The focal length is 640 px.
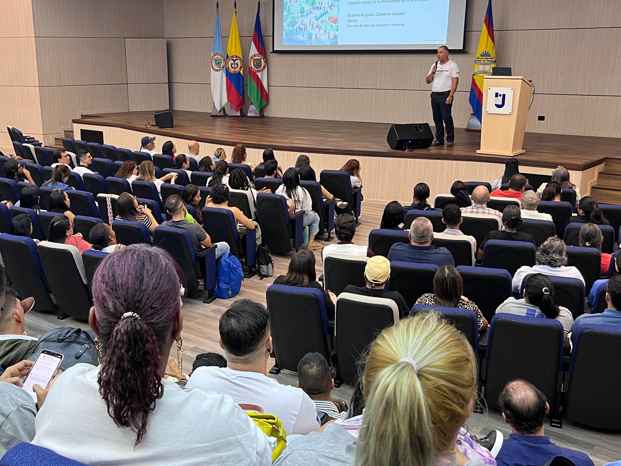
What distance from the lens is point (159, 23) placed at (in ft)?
53.9

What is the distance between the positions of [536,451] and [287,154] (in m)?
8.51

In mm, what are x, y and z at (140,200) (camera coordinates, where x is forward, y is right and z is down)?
(6349, -1727, -332)

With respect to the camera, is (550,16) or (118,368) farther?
(550,16)

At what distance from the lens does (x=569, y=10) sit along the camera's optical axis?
11530 millimetres

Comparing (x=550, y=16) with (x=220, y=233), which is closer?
(x=220, y=233)

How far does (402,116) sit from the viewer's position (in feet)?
44.0

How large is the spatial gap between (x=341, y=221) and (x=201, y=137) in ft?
24.3

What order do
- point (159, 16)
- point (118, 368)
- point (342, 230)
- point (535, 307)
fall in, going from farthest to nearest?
1. point (159, 16)
2. point (342, 230)
3. point (535, 307)
4. point (118, 368)

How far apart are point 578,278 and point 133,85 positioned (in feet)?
45.3

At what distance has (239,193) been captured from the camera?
6.76 metres

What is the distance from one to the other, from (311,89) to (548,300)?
11395mm

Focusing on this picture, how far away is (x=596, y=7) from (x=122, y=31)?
1047 cm

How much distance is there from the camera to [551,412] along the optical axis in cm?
390

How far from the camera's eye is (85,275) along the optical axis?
490 centimetres

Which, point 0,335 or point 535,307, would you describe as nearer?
point 0,335

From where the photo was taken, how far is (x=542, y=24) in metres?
11.8

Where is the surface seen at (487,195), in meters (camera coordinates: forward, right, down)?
(6.37, 1.70, -0.36)

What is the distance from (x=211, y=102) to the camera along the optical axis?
1604cm

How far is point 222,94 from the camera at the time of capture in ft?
50.2

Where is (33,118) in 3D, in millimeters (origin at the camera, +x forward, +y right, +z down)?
(14317, -6419, -2670)

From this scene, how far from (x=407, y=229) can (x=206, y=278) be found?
189cm

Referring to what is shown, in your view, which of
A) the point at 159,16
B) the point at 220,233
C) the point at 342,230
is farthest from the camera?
the point at 159,16
